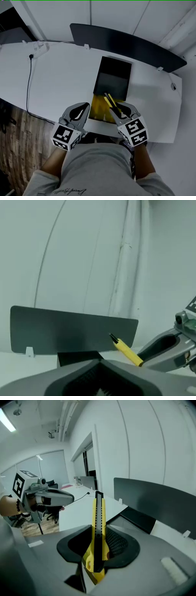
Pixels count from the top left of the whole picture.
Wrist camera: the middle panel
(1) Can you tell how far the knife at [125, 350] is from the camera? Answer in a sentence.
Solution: The camera sees the knife at [125, 350] at a depth of 14.6cm.
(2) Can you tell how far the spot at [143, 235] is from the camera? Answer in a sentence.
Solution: The camera sees the spot at [143, 235] at a depth of 84.4cm.
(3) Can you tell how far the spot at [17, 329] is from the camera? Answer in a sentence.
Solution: The camera sees the spot at [17, 329] at a depth of 35.9cm.
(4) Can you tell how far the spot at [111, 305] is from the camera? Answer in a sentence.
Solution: The camera sees the spot at [111, 305] at a depth of 72.0cm.
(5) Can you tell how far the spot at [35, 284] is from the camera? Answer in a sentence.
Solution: The camera sees the spot at [35, 284] at a depth of 50.2cm.
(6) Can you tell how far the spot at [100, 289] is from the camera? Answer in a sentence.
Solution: The camera sees the spot at [100, 289] at a depth of 69.9cm.
